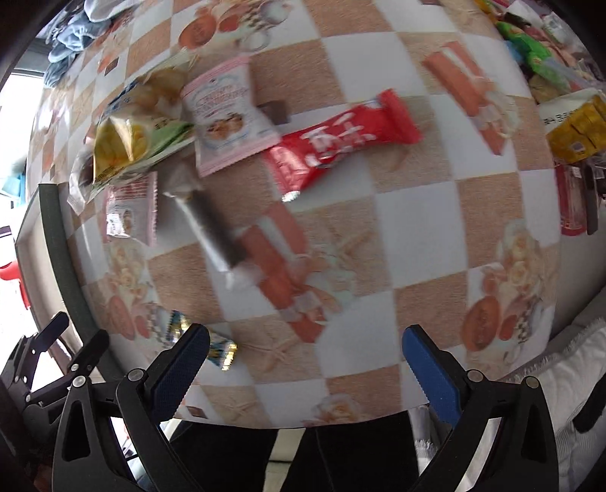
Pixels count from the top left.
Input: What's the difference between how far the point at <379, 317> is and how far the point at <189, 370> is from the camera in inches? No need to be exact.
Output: 4
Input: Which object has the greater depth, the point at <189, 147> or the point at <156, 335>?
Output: point at <156, 335>
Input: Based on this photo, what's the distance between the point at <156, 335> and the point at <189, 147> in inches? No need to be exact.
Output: 8
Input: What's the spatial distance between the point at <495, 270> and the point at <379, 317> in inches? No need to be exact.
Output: 5
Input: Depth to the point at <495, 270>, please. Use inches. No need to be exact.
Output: 6
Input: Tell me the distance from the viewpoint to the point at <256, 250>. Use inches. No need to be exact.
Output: 7
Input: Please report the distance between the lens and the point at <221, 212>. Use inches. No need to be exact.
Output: 7
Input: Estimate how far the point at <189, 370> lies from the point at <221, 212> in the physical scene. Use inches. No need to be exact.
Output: 5
